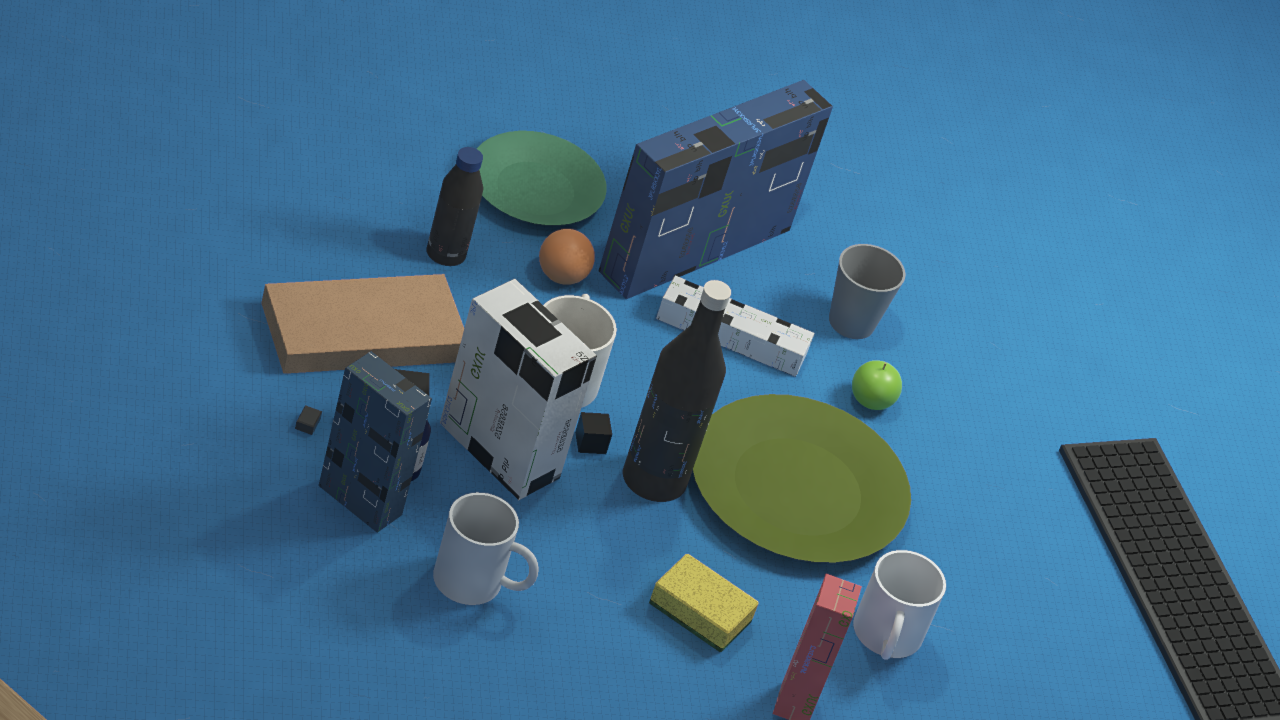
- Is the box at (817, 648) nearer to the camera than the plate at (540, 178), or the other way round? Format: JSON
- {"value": "box"}
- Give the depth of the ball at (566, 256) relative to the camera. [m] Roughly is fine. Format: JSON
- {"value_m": 3.8}
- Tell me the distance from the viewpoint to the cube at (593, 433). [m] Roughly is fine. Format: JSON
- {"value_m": 3.6}
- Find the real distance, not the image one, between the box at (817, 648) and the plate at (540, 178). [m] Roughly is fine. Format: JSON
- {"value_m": 0.9}
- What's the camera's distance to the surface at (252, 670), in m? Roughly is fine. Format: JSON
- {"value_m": 3.3}
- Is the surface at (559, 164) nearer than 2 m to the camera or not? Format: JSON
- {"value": false}
